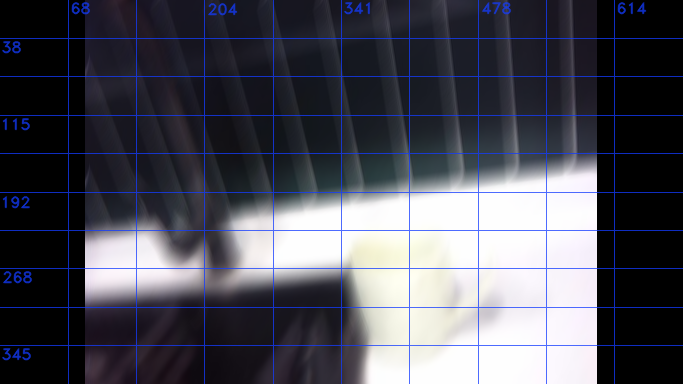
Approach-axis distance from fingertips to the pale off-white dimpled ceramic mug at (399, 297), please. about 143mm
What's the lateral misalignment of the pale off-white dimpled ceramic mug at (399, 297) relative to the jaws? right: 49mm
